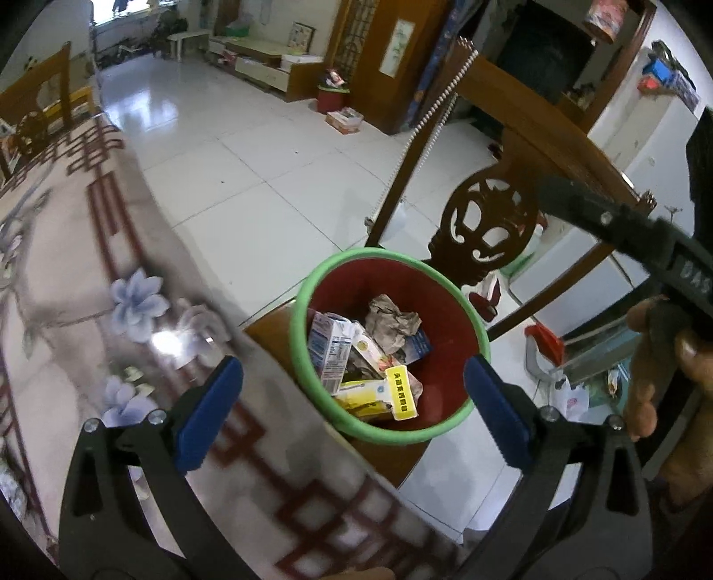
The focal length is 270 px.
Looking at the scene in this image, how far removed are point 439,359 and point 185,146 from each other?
1.83 meters

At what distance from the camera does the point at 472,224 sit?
1.691 feet

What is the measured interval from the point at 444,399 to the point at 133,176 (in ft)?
1.64

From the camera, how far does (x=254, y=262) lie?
107.0 cm

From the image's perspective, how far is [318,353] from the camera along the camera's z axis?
1.169ft

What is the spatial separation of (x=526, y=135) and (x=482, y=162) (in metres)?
2.34

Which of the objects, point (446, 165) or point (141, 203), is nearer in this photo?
point (141, 203)

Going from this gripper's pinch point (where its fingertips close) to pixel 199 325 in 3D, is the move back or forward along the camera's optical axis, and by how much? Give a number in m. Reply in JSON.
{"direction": "forward", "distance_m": 0.047}

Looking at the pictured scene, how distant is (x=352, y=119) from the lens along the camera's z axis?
5.796 ft

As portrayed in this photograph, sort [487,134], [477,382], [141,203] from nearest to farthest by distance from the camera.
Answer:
[477,382] < [141,203] < [487,134]

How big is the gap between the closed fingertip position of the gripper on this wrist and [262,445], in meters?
0.09

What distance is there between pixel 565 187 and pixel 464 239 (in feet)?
1.32

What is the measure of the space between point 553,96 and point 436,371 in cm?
377.4

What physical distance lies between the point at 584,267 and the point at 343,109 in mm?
2020

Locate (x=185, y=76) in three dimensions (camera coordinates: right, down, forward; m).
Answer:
(-1.920, -2.313, 2.019)

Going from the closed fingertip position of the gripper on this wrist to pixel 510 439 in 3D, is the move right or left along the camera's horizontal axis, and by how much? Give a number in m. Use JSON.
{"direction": "right", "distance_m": 0.050}

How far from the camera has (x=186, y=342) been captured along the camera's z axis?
0.17 metres

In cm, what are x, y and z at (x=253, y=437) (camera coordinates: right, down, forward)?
(-6.5, 10.1, 14.8)

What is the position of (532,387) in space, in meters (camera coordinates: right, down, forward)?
(0.880, 0.531, 1.072)

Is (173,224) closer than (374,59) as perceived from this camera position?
Yes

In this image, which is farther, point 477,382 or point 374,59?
point 374,59

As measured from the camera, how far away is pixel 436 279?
37.7cm

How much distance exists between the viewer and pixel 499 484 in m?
0.80

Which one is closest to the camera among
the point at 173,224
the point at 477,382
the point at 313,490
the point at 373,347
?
the point at 477,382

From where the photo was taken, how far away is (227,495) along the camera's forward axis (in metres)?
0.12

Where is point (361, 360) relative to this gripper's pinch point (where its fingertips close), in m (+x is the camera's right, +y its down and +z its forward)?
(0.010, 0.082, 0.257)

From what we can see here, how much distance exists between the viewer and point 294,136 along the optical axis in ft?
5.41
